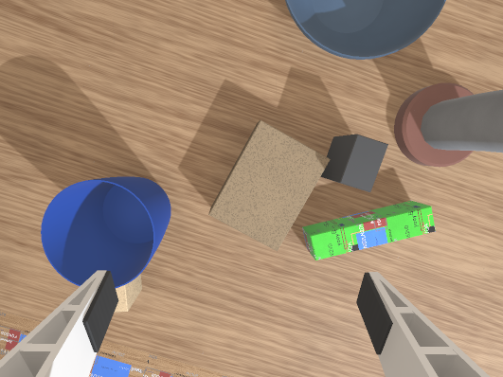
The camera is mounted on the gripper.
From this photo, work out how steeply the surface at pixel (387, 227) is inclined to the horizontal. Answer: 0°
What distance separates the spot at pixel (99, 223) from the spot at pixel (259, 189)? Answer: 18 cm
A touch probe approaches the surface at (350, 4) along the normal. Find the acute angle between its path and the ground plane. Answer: 90°
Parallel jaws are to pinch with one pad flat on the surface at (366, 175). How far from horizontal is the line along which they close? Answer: 90°
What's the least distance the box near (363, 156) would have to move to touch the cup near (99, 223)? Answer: 17 cm
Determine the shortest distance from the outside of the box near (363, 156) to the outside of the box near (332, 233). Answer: 4 cm
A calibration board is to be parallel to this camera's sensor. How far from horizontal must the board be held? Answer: 8°
